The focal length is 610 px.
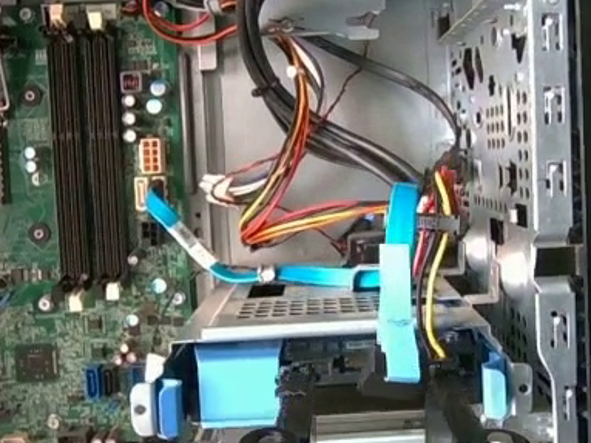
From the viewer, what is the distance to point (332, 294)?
26.0 centimetres

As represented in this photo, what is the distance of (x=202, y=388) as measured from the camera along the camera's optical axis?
0.205 metres

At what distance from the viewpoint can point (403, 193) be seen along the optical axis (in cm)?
19.4

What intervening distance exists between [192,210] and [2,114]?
11.4cm

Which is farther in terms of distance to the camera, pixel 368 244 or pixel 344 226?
pixel 344 226

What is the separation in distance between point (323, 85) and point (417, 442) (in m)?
0.183

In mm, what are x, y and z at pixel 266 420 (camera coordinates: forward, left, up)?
(204, 9, -64)

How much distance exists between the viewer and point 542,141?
18.0cm

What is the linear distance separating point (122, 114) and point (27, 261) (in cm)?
9.7

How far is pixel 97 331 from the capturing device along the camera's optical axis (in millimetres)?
350

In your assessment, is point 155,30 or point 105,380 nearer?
point 155,30

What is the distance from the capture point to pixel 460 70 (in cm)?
31.2

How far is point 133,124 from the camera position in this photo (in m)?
0.333

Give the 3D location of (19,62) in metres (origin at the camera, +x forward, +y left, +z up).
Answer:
(0.335, 0.150, 0.087)

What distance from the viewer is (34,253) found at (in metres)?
0.347

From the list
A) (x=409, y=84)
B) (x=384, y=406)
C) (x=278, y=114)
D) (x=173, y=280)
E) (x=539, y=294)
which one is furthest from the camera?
(x=173, y=280)

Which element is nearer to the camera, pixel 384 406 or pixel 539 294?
pixel 539 294

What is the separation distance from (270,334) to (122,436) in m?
0.186

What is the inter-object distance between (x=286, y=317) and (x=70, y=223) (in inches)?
6.57

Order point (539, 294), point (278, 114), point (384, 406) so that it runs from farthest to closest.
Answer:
point (278, 114)
point (384, 406)
point (539, 294)

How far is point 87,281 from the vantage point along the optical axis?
338 millimetres

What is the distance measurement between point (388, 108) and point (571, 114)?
170 millimetres

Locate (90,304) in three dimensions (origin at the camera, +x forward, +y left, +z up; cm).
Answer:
(34.8, 11.3, -4.5)
